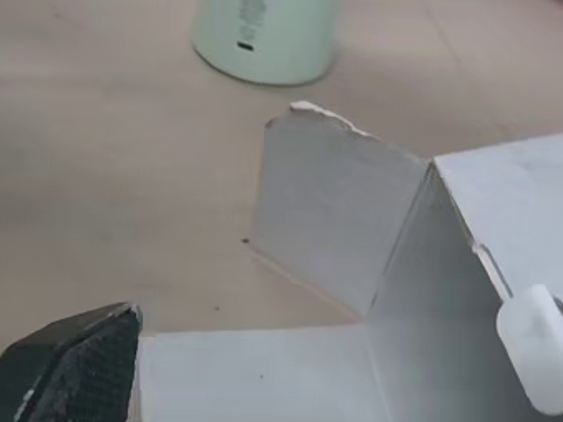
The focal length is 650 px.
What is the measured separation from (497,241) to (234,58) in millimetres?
216

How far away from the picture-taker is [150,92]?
1.126 feet

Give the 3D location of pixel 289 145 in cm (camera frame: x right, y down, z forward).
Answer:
(0.3, -2.2, 22.2)

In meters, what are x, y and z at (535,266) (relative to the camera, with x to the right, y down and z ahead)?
(0.064, 0.014, 0.161)

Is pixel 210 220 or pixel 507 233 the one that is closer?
pixel 507 233

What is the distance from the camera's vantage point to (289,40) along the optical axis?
0.341 m

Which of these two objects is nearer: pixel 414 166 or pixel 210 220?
pixel 414 166

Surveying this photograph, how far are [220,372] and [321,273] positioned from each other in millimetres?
55

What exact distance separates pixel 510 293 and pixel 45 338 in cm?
11.4

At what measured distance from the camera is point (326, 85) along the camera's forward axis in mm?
371

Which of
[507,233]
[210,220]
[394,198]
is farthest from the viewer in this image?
[210,220]

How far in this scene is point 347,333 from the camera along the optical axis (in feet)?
0.823

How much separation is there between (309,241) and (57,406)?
0.180 metres

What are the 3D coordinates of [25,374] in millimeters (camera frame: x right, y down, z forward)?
(-27, 18, 71)

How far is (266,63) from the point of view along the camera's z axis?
0.348 m

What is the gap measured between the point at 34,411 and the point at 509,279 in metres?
0.124

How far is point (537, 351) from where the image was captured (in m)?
0.139

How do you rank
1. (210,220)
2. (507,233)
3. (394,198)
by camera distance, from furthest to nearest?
(210,220) → (394,198) → (507,233)

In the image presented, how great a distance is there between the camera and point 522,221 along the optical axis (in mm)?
173

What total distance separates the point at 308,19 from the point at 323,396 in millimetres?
195

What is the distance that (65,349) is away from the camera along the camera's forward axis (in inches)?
2.98

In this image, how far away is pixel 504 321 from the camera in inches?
5.90
